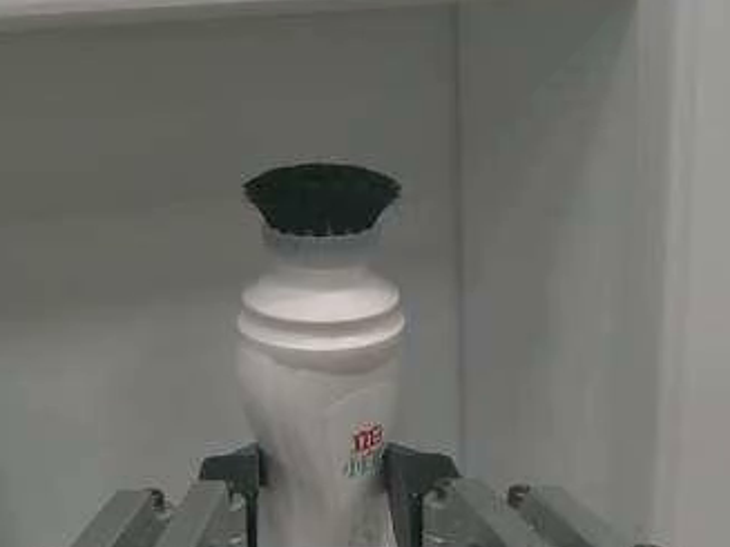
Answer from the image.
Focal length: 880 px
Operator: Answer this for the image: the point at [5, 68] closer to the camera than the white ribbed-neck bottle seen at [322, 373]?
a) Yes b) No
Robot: b
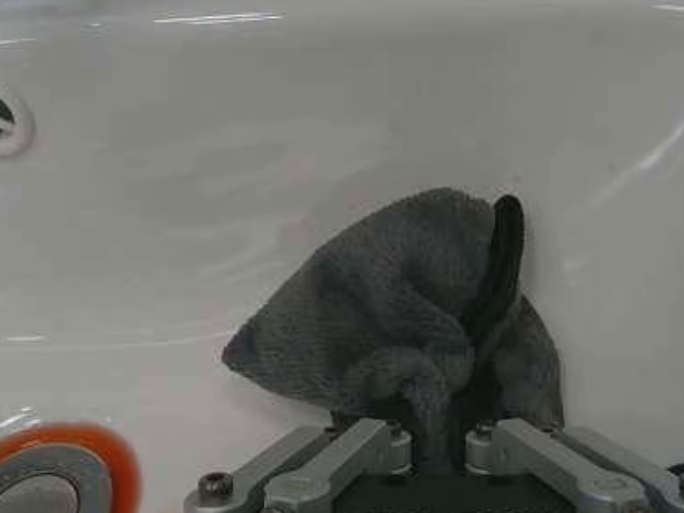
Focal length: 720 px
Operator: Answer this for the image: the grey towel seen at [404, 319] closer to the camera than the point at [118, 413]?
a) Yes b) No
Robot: a
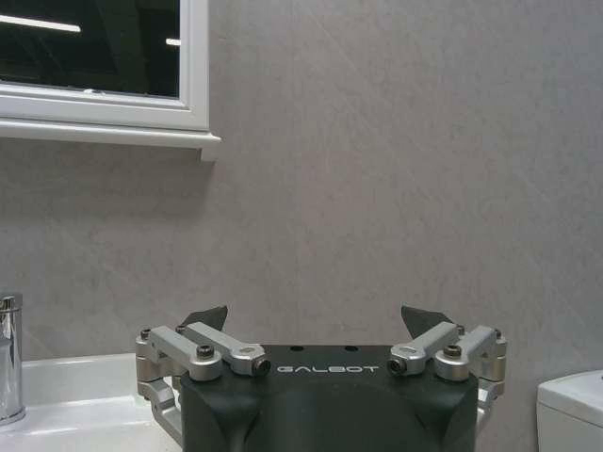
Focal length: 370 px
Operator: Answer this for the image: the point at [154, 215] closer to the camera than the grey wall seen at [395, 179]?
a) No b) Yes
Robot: b
